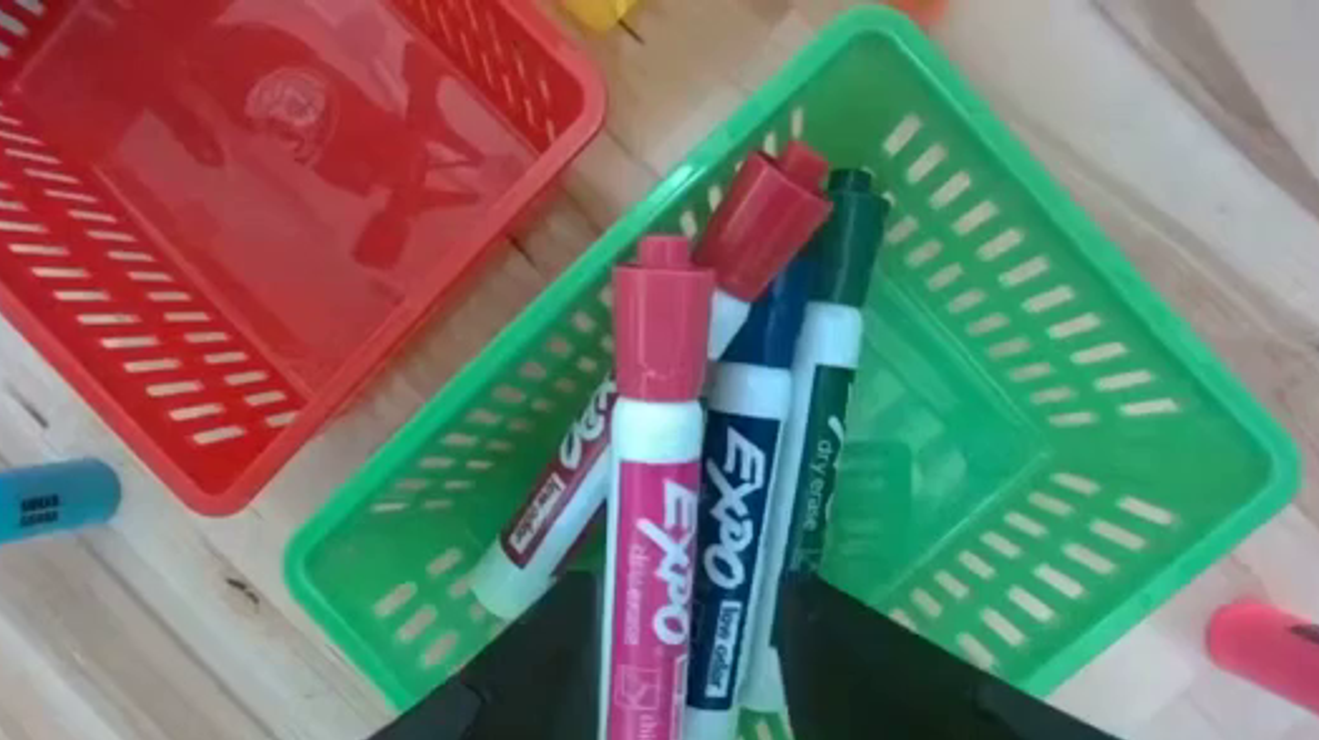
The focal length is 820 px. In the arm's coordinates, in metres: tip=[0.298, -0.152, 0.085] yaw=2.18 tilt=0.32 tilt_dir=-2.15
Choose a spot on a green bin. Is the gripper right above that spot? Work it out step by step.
Green bin: pixel (1111, 378)
Spot straight below the gripper: (694, 544)
Gap right in the picture ≈ 0.081 m
Gap up in the picture ≈ 0.032 m
Picture right, in the arm's axes = (cos(yaw), sin(yaw)) = (cos(2.18), sin(2.18)) = (-0.572, 0.820)
Picture up, in the arm's axes = (-sin(yaw), cos(yaw)) = (-0.820, -0.572)
Move = gap right × picture right + gap up × picture up = 0.081 × (-0.572, 0.820) + 0.032 × (-0.820, -0.572) = (-0.073, 0.048) m
New position = tip + move = (0.298, -0.152) + (-0.073, 0.048) = (0.225, -0.104) m
Length of the move = √((-0.073)² + 0.048²) = 0.087 m
Lined up (within 0.02 m)? 0.087 ≥ 0.02, so no
